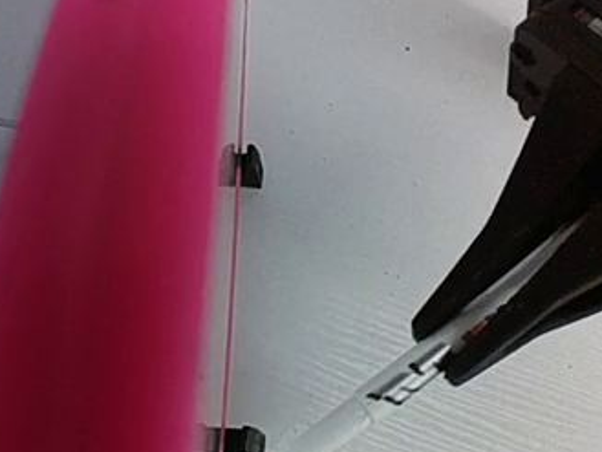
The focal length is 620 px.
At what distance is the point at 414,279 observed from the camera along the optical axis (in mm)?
380

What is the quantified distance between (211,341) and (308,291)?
0.212ft

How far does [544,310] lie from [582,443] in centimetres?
28.8

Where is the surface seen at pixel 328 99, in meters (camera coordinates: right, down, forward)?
(0.020, -0.087, 0.425)

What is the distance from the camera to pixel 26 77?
0.349 m

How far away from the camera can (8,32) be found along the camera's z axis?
0.361 metres

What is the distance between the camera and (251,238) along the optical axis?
13.86 inches

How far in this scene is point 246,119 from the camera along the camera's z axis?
391mm

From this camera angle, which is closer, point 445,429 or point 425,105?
point 445,429

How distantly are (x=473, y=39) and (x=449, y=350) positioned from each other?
435 millimetres

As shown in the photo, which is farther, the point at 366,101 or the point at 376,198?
the point at 366,101

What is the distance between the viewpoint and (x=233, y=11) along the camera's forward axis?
430mm

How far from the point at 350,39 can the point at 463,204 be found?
0.498 ft

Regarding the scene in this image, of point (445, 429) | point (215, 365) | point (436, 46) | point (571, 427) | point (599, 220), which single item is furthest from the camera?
point (436, 46)

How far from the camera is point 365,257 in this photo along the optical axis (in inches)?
14.74

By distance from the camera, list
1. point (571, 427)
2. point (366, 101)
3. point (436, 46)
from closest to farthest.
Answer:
point (571, 427) → point (366, 101) → point (436, 46)

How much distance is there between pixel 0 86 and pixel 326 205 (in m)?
0.213

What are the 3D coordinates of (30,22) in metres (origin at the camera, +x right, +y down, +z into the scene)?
(-0.175, -0.137, 0.370)

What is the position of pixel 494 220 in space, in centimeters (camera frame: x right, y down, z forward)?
(5.1, -0.1, 15.7)

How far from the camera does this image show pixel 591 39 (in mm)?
158

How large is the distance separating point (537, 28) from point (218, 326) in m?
0.220

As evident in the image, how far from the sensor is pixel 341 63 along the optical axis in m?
0.448

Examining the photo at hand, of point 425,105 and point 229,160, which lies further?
point 425,105
